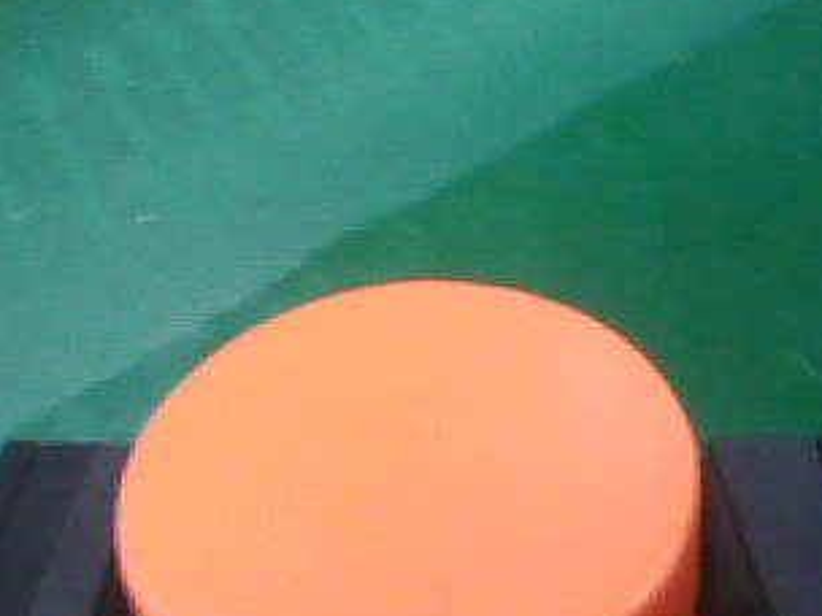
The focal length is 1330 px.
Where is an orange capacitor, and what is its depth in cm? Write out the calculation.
Pixel: (409, 514)
Edges: (123, 576), (696, 576)
Span in pixels = 696 - 123 = 573 px
Physical span ≈ 4.0 cm
Distance from the camera = focal length * physical span / span in pixels = 1330 * 4.0 / 573 = 9.3 cm
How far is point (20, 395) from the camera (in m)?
0.320
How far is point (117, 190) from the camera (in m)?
0.360
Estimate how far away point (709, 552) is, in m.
0.098
